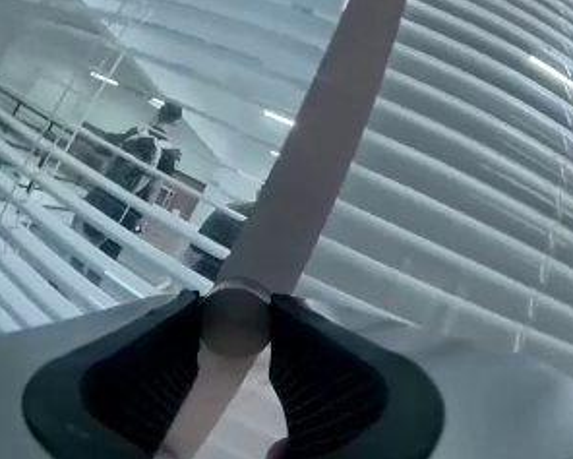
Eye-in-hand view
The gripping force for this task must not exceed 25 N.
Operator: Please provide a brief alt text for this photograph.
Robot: Gripper in front of window blinds
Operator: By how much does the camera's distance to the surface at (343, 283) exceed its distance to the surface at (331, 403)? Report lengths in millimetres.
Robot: Around 59 mm, I think.
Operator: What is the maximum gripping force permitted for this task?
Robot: 25 N
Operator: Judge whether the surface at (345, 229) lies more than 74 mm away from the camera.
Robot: yes
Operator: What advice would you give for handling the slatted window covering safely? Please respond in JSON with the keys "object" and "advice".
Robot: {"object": "window blinds", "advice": "Touch the slats lightly and avoid pulling or pressing on them, as they may bend."}
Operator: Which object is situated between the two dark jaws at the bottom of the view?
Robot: A round, greyish, knob-like object is between the two dark jaws.
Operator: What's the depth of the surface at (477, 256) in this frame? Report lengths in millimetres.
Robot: Looks like 149 mm.
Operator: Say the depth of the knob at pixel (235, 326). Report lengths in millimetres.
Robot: Around 115 mm.
